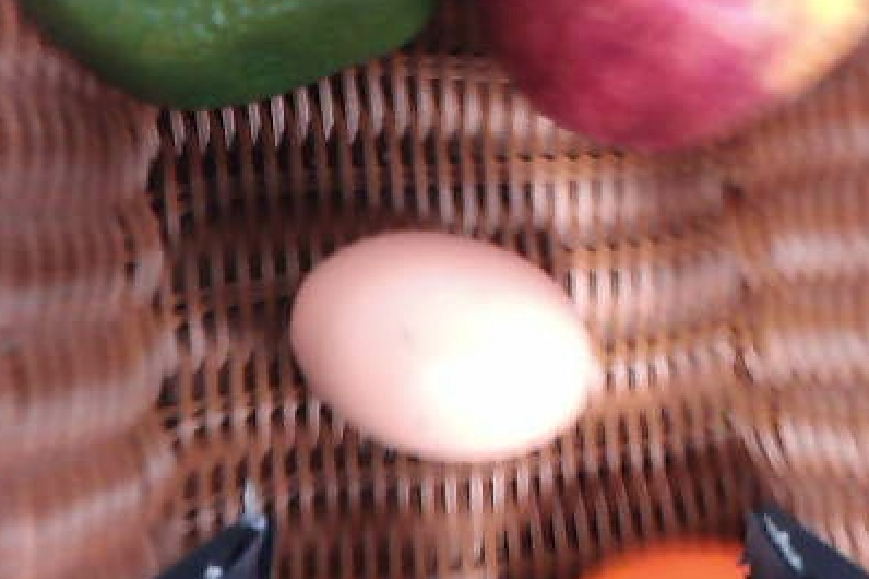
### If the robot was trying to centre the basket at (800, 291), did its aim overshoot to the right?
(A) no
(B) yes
A

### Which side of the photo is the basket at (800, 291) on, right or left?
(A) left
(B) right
B

